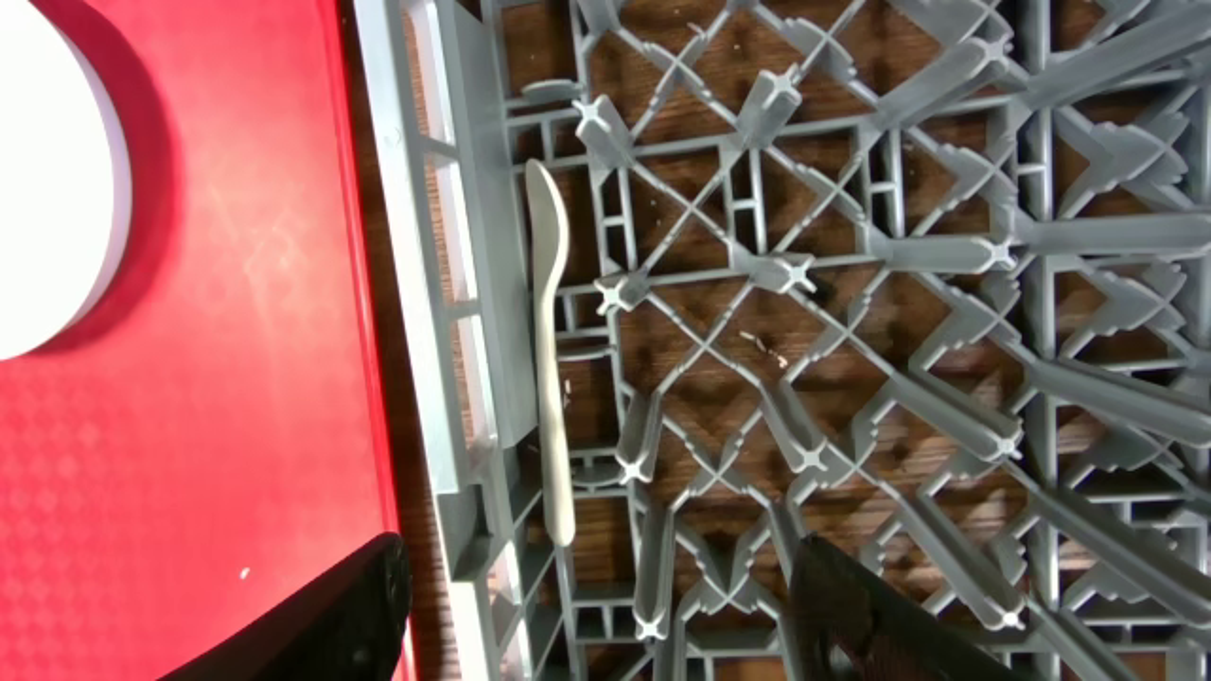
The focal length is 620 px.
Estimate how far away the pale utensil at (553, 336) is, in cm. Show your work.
Actual size: about 15.8 cm
Endpoints: (545, 168), (565, 548)
Size in the image = sqrt((565 - 545)^2 + (548 - 168)^2) = 381 px
Distance = focal length * actual size / size in the image = 620 * 15.8 / 381 = 25.7 cm
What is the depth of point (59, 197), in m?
0.296
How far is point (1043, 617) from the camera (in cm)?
25.2
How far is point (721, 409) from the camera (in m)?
0.273
